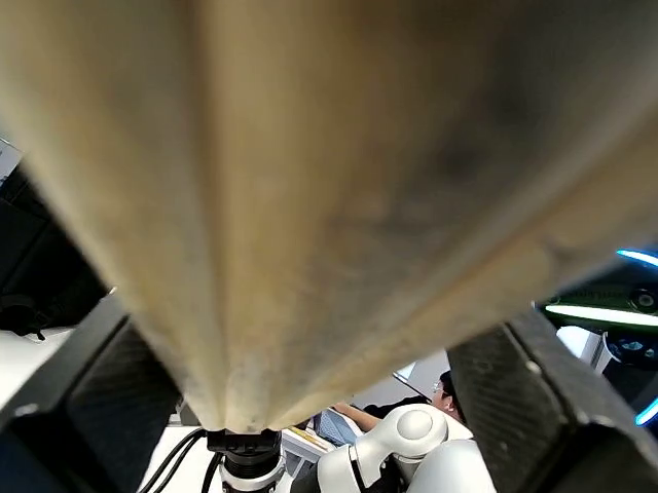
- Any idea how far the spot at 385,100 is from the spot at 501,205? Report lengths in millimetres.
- Roughly 24 mm.
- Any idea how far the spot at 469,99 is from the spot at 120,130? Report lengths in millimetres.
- Roughly 50 mm.
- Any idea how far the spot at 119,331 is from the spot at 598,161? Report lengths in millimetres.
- Roughly 81 mm.
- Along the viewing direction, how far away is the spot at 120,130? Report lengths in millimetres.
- Roughly 44 mm.
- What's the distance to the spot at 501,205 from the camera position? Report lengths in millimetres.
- Roughly 49 mm.
